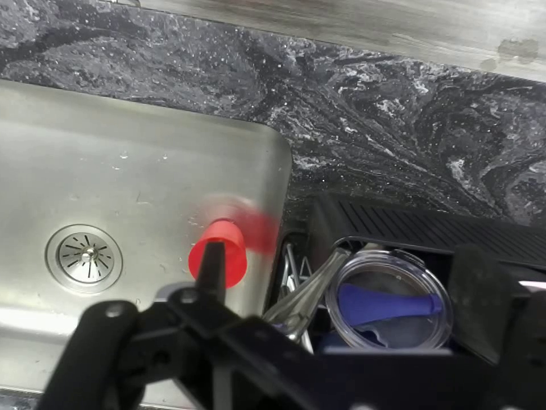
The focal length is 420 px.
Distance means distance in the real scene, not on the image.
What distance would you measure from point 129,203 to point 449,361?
560mm

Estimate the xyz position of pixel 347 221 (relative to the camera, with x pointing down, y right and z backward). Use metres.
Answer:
(0.013, 0.059, -0.336)

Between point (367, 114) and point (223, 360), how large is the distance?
0.373 m

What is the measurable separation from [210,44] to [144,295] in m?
0.411

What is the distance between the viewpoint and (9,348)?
58.2 cm

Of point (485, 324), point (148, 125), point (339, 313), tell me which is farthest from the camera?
point (148, 125)

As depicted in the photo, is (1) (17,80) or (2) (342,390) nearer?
(2) (342,390)

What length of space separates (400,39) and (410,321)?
0.338m

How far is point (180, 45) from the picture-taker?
39.6 centimetres

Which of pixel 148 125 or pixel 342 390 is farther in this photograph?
pixel 148 125

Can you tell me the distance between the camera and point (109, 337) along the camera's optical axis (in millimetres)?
96

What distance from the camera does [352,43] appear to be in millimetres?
409

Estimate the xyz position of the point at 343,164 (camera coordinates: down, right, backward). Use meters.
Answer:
(-0.043, 0.074, -0.443)

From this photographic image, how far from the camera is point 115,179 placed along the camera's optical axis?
583 millimetres

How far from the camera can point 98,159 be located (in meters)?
0.572

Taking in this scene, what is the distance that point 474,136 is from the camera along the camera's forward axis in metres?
0.446

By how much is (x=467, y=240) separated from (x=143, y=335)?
0.322m

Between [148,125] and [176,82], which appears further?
[148,125]

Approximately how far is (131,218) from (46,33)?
0.283 meters

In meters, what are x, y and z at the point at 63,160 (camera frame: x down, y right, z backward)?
(-0.062, -0.289, -0.572)

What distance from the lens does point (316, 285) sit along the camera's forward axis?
0.245 meters

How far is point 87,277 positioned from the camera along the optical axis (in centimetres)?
63.5

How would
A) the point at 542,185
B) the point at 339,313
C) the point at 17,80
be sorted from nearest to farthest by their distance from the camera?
1. the point at 339,313
2. the point at 17,80
3. the point at 542,185
